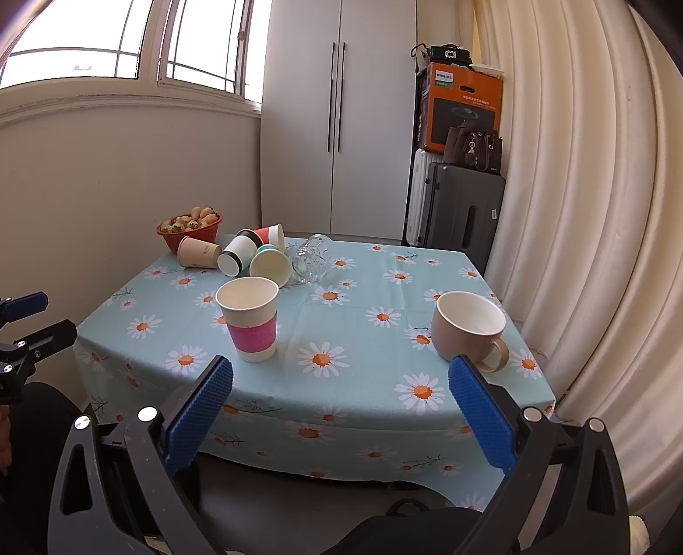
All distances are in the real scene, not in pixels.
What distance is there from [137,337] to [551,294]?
123.7 cm

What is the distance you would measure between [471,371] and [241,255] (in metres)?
0.492

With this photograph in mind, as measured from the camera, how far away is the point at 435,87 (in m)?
1.115

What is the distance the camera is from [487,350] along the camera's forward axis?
0.295 metres

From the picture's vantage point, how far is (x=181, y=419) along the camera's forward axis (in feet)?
0.208

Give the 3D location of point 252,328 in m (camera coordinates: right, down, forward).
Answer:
(-0.100, 0.057, 0.290)

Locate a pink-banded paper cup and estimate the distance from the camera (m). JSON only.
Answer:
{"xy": [250, 320], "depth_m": 0.282}

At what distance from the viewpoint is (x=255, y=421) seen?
297 mm

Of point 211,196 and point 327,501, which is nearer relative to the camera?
point 327,501

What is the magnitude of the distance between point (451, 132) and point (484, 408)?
144.7cm

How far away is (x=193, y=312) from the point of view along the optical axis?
40.3cm

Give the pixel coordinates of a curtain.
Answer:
[583, 213]

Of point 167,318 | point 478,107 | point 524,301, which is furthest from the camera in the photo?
point 478,107

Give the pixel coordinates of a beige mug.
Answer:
[469, 330]

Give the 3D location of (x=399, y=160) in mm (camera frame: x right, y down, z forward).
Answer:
(373, -756, 1600)

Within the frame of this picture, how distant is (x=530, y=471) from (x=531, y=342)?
1.199 metres

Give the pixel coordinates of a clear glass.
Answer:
[310, 259]

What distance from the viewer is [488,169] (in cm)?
111.9

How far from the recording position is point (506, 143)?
43.24 inches

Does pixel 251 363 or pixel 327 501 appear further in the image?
pixel 327 501

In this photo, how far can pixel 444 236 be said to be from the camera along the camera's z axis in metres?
1.300
